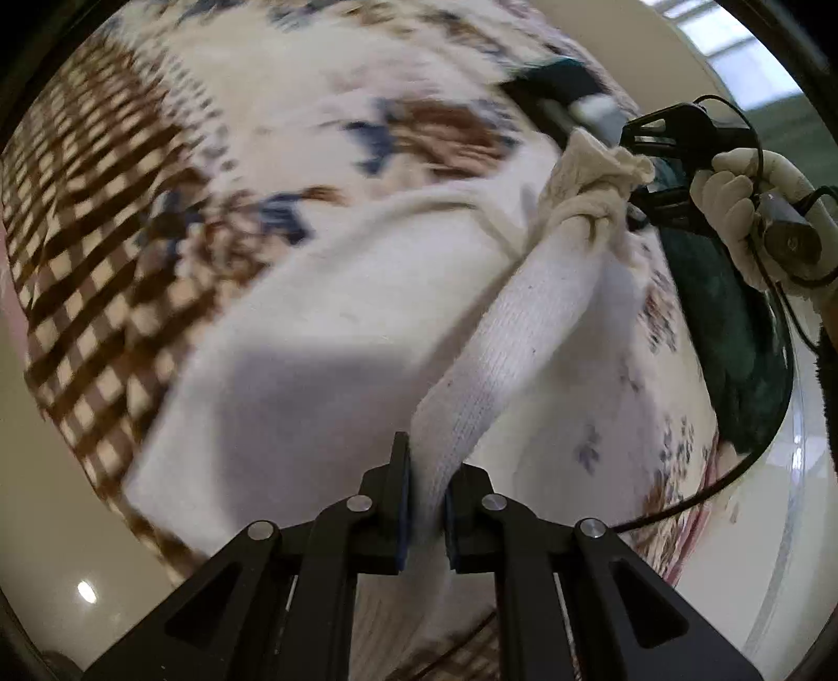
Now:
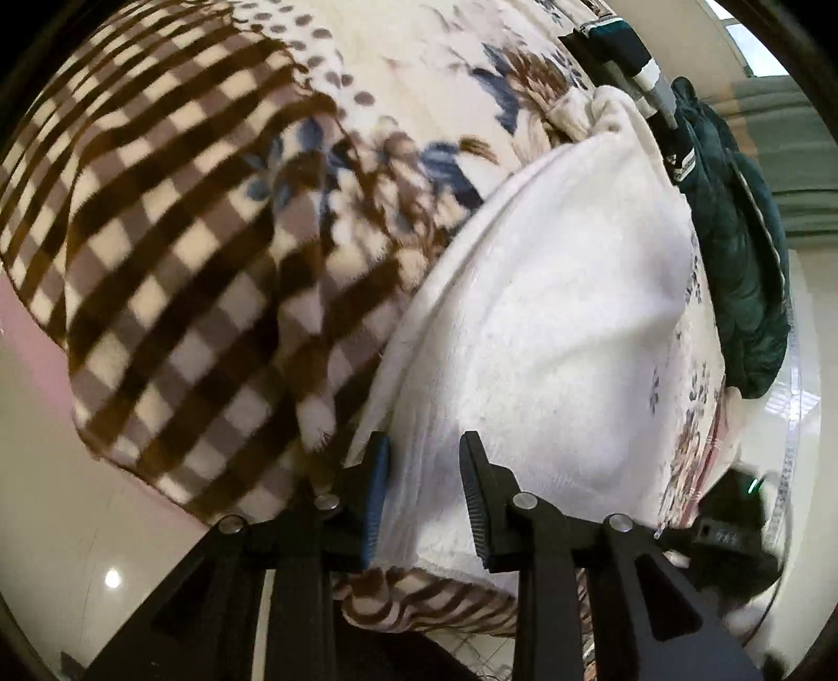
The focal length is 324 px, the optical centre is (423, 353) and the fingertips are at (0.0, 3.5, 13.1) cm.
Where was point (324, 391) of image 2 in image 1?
[146, 379]
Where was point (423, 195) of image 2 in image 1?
[250, 238]
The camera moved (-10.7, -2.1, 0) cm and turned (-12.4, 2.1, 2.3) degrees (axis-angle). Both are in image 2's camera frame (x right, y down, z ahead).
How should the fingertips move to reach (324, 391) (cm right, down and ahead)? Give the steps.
In image 1: (146, 379)
Lens distortion: too large to triangulate
Depth by eye: about 11.1 cm
Right of the camera = (x - centre x) * depth / focal length = (324 - 423) * 11.1 / 324 = -3.4 cm
Down from the camera = (y - centre y) * depth / focal length = (391 - 353) * 11.1 / 324 = 1.3 cm
From the fingertips = (right, down, depth) - fingertips = (-3.4, 1.3, 11.1) - (0.0, 3.5, 13.1) = (-3.4, -2.2, -2.0) cm
Between the fingers? no
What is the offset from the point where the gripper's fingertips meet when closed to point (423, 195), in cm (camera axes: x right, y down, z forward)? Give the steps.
In image 1: (250, 238)
Lens distortion: too large to triangulate
Depth by eye: about 13.8 cm
Right of the camera: about 0.0 cm
Down from the camera: about -7.4 cm
From the fingertips = (right, down, depth) - fingertips = (0.0, -7.4, 13.8) - (0.0, 3.5, 13.1) = (0.0, -10.9, 0.7) cm
Between the fingers? no
